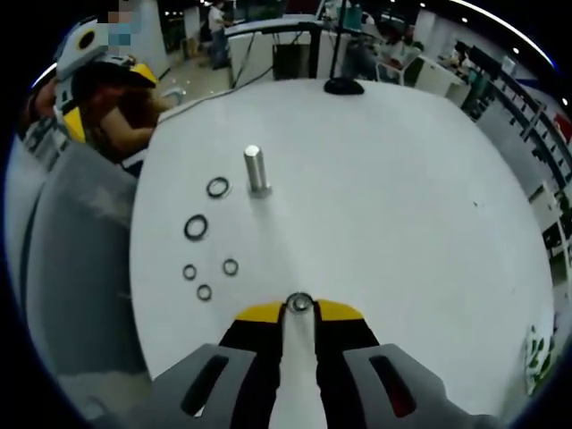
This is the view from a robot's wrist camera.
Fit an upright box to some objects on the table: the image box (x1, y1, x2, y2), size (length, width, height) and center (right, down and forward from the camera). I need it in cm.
1. silver metal bolt: [244, 145, 271, 197]; [2.1, 1.9, 6.7]; [-3.2, -4.3, 20.9] cm

